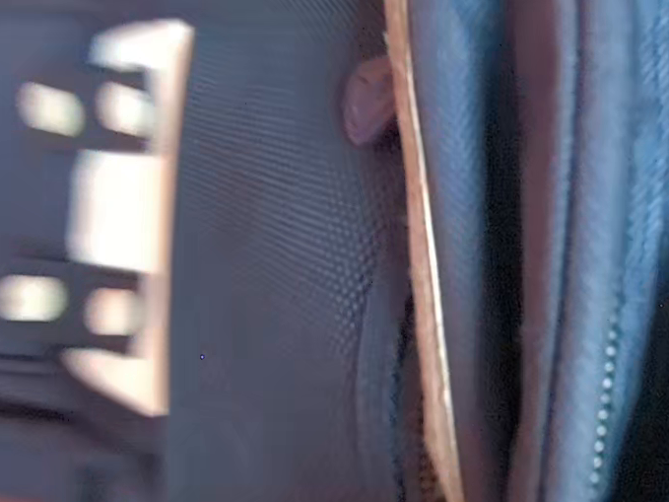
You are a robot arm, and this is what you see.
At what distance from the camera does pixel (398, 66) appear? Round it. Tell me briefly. About 11 cm from the camera.
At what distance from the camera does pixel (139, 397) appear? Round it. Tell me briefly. About 24 cm from the camera.
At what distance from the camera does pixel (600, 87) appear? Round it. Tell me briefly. About 8 cm from the camera.
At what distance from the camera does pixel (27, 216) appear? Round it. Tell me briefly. About 28 cm from the camera.
